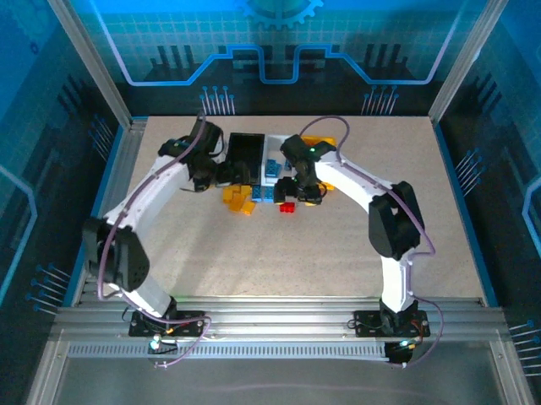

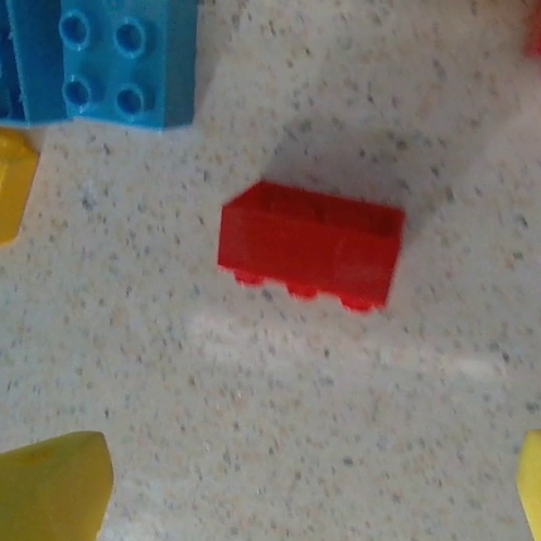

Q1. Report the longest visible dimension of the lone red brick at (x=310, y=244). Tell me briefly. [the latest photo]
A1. Estimated 4.7 centimeters.

